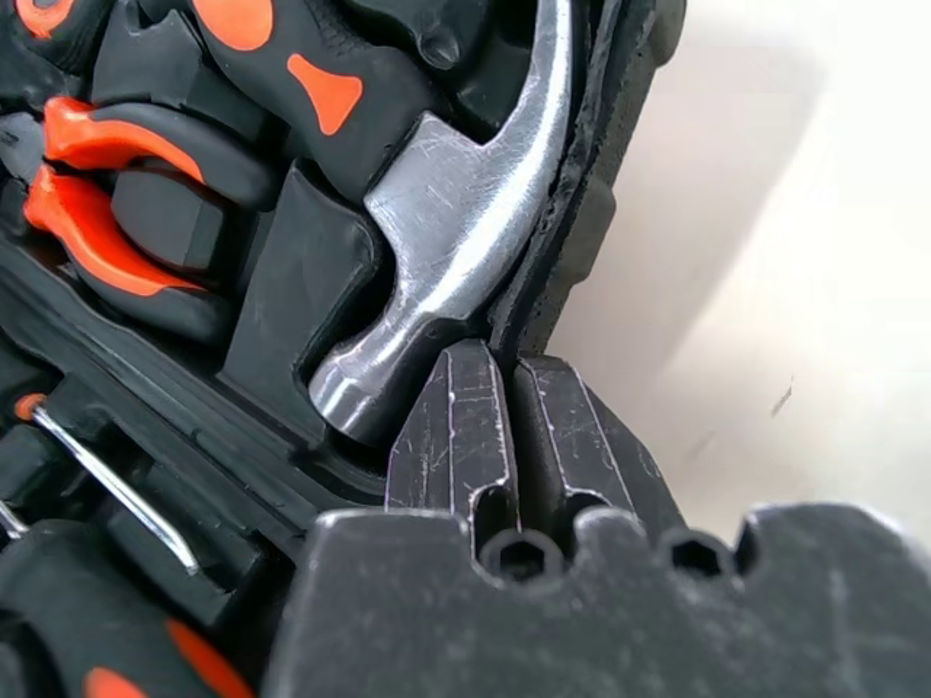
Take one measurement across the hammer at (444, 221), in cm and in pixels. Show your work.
Actual size ~ 8.6 cm
Endpoints: (314, 406), (572, 43)
Apparent size = sqrt((572 - 314)**2 + (406 - 43)**2) = 445 px
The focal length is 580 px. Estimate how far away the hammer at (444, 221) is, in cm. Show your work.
Distance = focal length * actual size / apparent size = 580 * 8.6 / 445 = 11.2 cm
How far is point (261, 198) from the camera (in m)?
0.139
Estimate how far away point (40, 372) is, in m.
0.165
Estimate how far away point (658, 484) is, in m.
0.064
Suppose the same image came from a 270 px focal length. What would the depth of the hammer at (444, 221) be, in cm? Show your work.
Distance = focal length * actual size / apparent size = 270 * 8.6 / 445 = 5.2 cm
